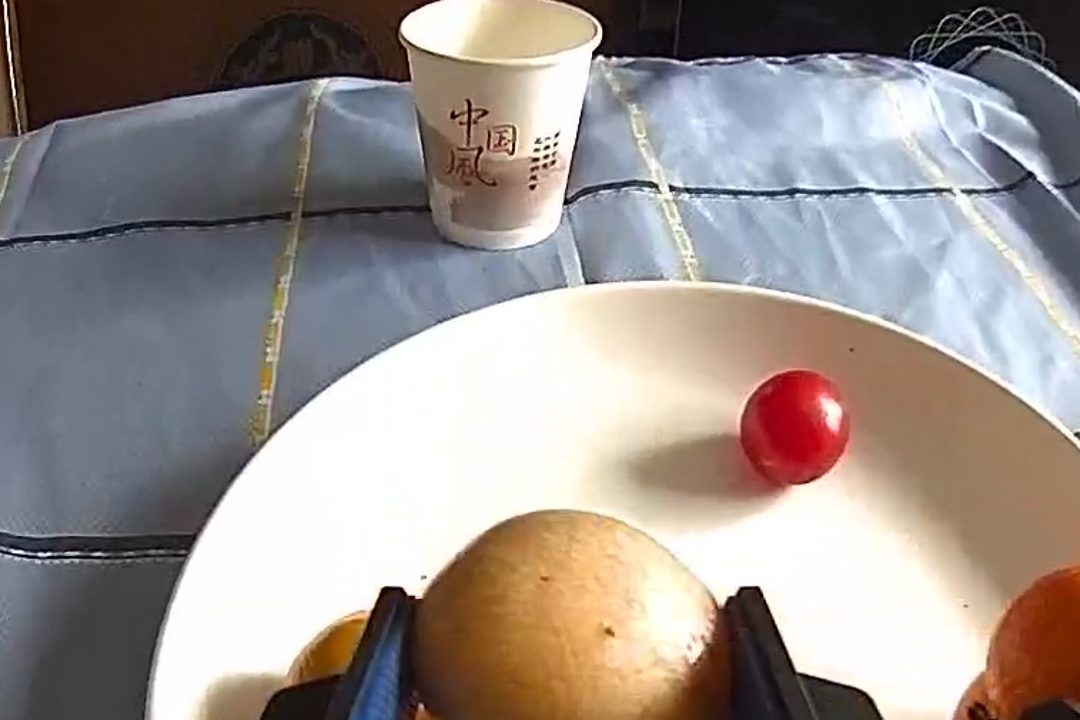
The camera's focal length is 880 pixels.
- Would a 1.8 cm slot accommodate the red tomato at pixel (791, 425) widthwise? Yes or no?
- no
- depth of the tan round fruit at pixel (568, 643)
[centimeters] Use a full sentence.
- The distance between the lens and the tan round fruit at pixel (568, 643) is 10.4 cm.
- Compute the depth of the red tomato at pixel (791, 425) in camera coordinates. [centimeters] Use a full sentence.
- The camera is separated from the red tomato at pixel (791, 425) by 23.5 cm.
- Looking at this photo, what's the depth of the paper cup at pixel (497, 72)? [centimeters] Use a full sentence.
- Along the camera's viewing axis, the paper cup at pixel (497, 72) is 27.7 cm out.
